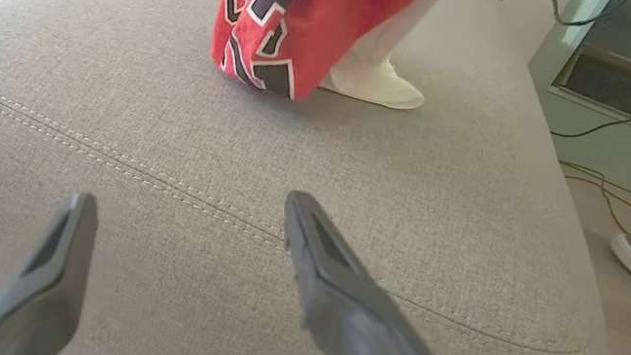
How much distance lies between pixel (215, 7) and the grey seat seen at (187, 185), point to point? Roughly is fine.
Answer: 22 centimeters
Tell me how far into the scene the grey seat seen at (187, 185) sits, measured from the camera. Roughly is fine.
Answer: 28 centimeters
does pixel (215, 7) exceed 29 centimeters in distance from the camera
Answer: yes
